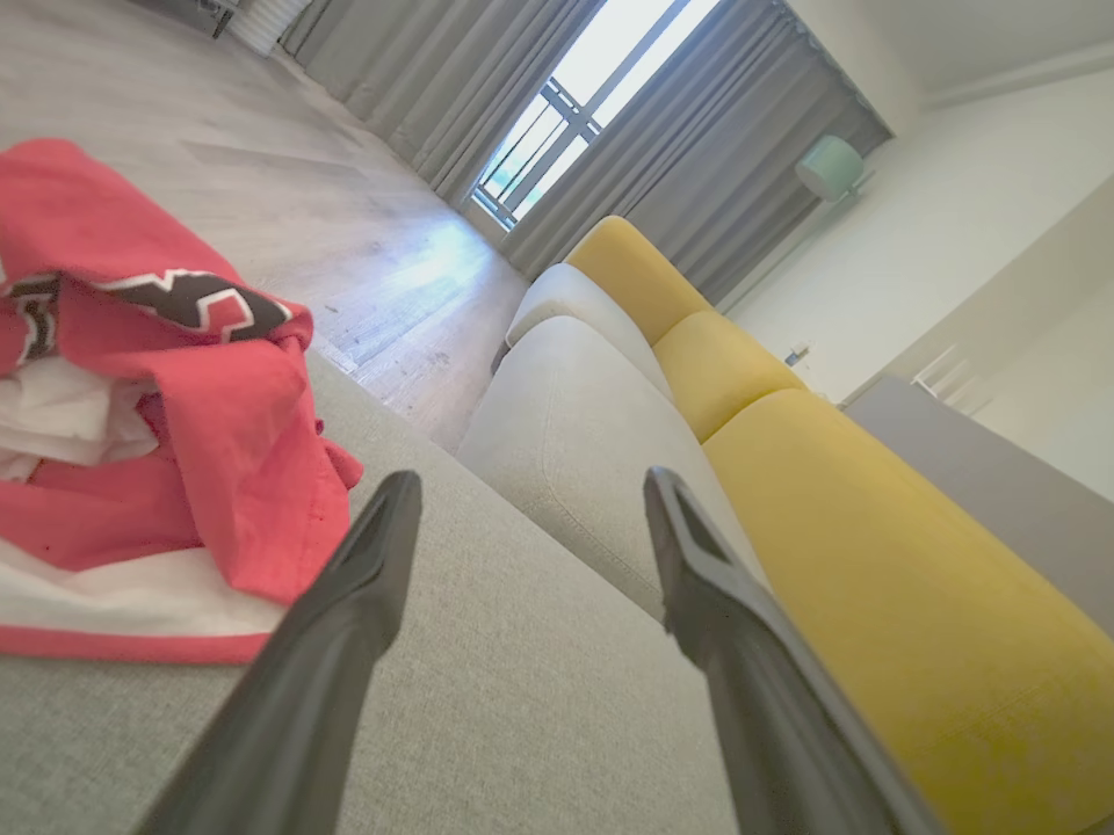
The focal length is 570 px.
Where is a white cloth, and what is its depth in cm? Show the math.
Position in the image: (51, 413)
Edge pixels: (28, 363), (48, 458)
Apparent size = sqrt((48 - 28)^2 + (458 - 363)^2) = 97 px
Real size: about 3.3 cm
Depth = focal length * real size / apparent size = 570 * 3.3 / 97 = 19.4 cm
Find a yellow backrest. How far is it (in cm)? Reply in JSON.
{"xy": [1000, 697], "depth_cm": 67.5}
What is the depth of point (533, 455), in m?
0.719
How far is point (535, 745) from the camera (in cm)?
27.2
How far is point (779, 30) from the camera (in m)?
3.011
